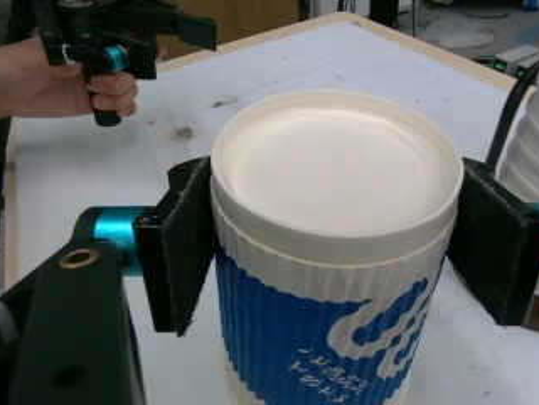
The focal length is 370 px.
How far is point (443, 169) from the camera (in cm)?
8.6
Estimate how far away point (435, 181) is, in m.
0.084
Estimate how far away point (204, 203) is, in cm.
9.1
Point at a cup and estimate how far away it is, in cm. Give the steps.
Position in the image: (336, 167)
Opposite edges: (221, 248), (445, 248)
Size in pixels = 445 − 221 = 224 px
True size ≈ 5.0 cm
Depth = focal length × true size ÷ size in pixels = 370 × 5.0 ÷ 224 = 8.3 cm
